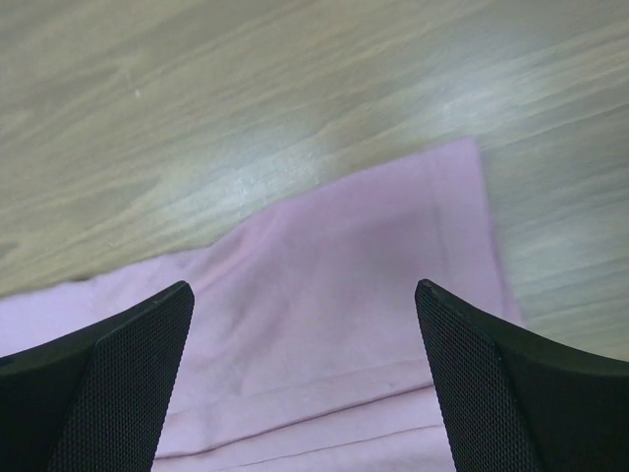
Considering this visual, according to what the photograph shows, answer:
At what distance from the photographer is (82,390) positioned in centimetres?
8.0

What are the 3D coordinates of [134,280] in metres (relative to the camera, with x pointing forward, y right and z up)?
(0.264, -0.126, -0.029)

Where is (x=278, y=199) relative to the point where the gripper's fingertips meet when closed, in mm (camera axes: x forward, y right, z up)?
(80, -17, 43)

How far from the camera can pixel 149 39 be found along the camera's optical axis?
0.23m

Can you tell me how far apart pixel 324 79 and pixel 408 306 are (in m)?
0.14

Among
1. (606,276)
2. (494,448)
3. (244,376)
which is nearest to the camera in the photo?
(494,448)

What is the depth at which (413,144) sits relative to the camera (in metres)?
0.21

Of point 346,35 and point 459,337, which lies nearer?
point 459,337

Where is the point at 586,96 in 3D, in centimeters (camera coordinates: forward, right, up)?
(18.3, 12.9, 6.8)

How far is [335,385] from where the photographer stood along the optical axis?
24.4 cm

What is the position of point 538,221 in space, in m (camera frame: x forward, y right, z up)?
(0.199, 0.115, 0.008)

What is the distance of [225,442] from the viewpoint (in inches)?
10.76

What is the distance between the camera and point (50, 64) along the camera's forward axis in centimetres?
24.8

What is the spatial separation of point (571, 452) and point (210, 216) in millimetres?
215

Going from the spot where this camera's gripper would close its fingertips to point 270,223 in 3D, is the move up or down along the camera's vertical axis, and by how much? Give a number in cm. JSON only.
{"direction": "up", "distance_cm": 2.8}

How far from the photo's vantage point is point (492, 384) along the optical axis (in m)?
0.08

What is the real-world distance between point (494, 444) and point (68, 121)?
29.2cm

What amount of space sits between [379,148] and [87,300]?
231 mm

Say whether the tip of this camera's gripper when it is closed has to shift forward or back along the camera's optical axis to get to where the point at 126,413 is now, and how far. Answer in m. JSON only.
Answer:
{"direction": "back", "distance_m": 0.051}

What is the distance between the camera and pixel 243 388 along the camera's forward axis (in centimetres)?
26.1

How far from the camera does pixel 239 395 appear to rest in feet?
0.86

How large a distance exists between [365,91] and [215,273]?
0.468ft

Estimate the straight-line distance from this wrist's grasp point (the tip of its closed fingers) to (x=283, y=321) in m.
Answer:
0.10

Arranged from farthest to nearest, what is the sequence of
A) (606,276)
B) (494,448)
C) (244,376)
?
(244,376), (606,276), (494,448)

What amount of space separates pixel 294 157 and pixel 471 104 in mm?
98

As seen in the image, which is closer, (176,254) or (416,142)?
(416,142)

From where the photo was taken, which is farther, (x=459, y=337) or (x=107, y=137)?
(x=107, y=137)
